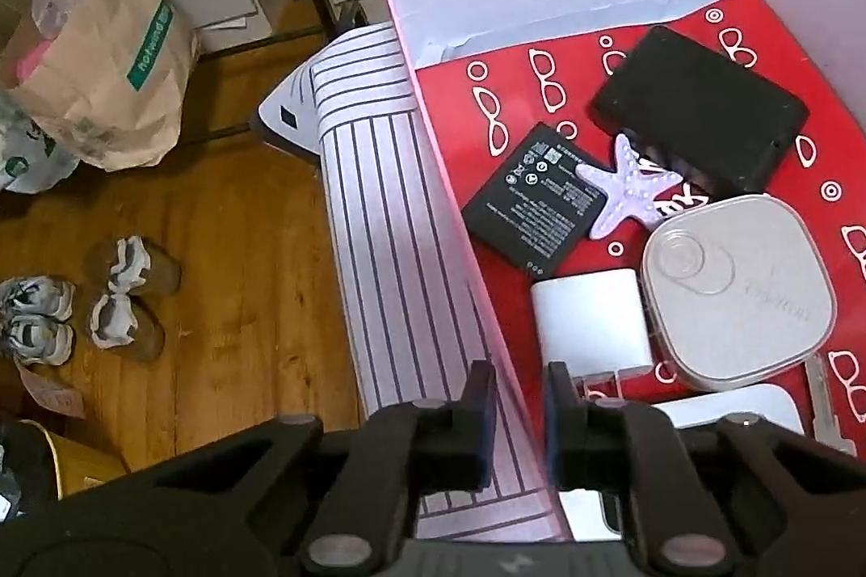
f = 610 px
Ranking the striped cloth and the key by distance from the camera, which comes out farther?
the striped cloth
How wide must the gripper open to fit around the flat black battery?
roughly 6.2 cm
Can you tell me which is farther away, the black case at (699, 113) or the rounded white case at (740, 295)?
the black case
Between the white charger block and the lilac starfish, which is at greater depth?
the lilac starfish
